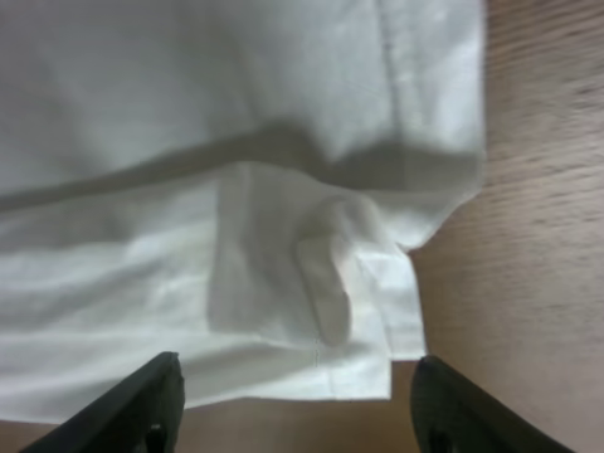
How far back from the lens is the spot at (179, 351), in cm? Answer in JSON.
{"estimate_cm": 15.8}

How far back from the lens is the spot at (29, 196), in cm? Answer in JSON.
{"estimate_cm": 12.8}

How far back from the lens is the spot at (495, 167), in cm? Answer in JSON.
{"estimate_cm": 10.7}

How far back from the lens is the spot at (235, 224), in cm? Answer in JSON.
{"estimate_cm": 12.0}

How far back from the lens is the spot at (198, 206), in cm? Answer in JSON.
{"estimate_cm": 11.9}

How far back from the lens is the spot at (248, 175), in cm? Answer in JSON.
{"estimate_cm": 11.2}

